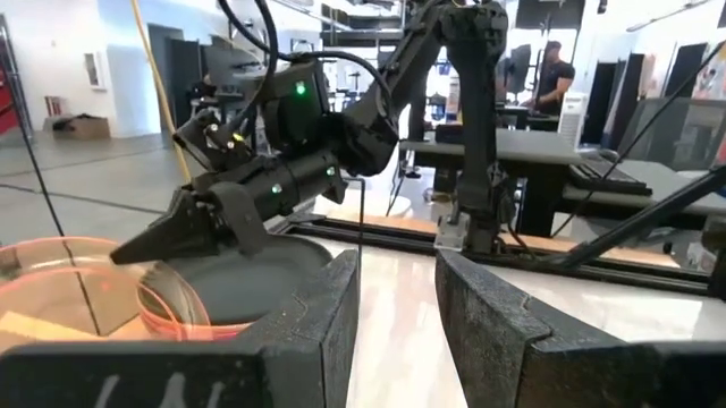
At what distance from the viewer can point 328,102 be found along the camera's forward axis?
0.336 metres

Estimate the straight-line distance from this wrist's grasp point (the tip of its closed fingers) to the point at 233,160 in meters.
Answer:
0.243

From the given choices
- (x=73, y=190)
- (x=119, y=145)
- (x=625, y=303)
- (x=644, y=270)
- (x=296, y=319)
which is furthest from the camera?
(x=119, y=145)

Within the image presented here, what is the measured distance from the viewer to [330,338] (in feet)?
0.209

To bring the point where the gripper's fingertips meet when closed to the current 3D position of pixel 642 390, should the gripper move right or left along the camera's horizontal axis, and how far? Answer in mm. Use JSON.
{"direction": "right", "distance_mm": 18}

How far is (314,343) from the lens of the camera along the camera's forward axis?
57 mm

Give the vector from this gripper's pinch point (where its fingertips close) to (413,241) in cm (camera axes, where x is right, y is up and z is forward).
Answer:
(7.9, -4.6, 58.1)

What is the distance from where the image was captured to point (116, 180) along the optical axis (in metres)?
3.738

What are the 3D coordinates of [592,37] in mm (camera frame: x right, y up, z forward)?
(2650, 1983, 4247)

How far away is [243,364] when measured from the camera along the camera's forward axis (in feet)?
0.113

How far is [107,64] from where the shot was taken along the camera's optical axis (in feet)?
16.988

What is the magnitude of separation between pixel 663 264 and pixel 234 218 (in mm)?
729

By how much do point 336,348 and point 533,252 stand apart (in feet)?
2.188

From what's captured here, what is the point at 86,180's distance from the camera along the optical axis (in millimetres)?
3687

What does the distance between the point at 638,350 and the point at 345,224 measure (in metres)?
0.719

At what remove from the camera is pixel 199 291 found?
394 millimetres

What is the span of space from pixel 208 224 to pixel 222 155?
0.059 metres

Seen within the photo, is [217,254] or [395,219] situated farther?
[395,219]

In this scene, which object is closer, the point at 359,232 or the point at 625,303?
the point at 625,303

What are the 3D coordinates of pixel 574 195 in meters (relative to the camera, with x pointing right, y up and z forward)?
(0.503, 0.029, 0.881)

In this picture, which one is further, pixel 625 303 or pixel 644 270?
pixel 644 270

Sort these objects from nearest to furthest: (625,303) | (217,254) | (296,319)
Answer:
(296,319) → (217,254) → (625,303)

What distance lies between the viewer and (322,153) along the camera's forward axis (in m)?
0.352

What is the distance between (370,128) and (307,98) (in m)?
0.072

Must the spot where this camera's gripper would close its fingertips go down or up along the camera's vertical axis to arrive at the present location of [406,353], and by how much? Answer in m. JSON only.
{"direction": "down", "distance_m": 0.148}

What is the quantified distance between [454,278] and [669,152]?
3264 millimetres

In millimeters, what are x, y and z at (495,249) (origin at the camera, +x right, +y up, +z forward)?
(232, -77, 659)
